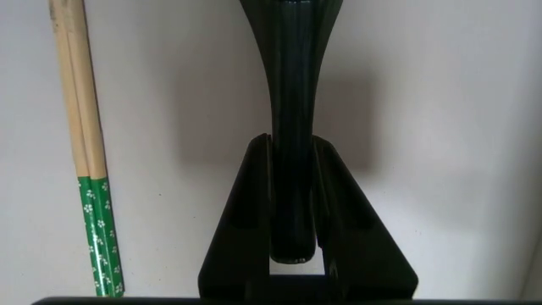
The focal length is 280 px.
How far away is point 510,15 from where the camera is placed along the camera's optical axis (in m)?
0.134

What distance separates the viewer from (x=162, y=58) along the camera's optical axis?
145mm

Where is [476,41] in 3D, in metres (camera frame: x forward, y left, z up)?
(0.138, -0.105, 0.056)

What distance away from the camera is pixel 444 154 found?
0.506ft

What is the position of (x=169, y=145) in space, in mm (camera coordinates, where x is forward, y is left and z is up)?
(158, 57, 4)

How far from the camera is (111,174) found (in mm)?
161

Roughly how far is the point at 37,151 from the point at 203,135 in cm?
9.9

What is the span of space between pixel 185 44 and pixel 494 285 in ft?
0.763

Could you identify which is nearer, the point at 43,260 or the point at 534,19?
the point at 534,19

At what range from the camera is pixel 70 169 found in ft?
0.531

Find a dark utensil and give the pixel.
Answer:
[292, 68]

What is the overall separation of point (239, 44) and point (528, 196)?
0.182 meters

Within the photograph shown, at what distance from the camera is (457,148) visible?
153mm

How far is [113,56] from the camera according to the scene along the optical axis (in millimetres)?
146

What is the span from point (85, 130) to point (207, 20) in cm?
8.9

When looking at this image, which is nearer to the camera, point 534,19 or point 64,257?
point 534,19

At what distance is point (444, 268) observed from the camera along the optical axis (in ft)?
0.560
